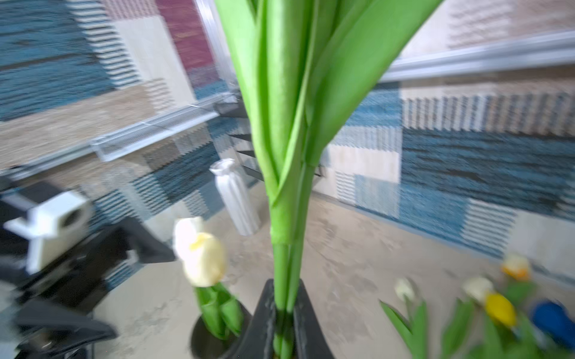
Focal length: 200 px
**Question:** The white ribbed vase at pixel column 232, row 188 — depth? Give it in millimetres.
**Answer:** 591 millimetres

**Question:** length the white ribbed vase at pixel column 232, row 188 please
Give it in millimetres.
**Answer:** 249 millimetres

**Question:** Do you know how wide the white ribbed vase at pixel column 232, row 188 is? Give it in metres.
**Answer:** 0.078 metres

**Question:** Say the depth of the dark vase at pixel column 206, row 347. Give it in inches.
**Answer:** 9.9 inches

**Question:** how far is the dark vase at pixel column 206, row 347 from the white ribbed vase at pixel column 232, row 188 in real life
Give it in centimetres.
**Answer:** 38.2 centimetres

